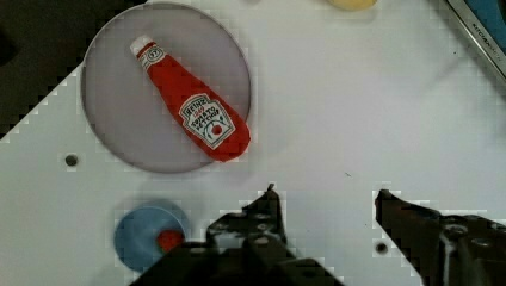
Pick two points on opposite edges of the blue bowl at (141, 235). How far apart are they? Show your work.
True size ≈ 10.6 cm
Opposite edges: (119, 256), (179, 208)
Apparent size = √((179 - 119)² + (256 - 208)²) = 77 px
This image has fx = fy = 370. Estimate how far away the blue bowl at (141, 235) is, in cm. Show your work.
Depth = focal length × true size / apparent size = 370 × 10.6 / 77 = 50.9 cm
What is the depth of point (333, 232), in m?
0.552
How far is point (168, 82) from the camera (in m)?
0.473
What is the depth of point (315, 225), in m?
0.552
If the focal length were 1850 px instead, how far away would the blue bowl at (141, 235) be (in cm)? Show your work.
Depth = focal length × true size / apparent size = 1850 × 10.6 / 77 = 254.7 cm
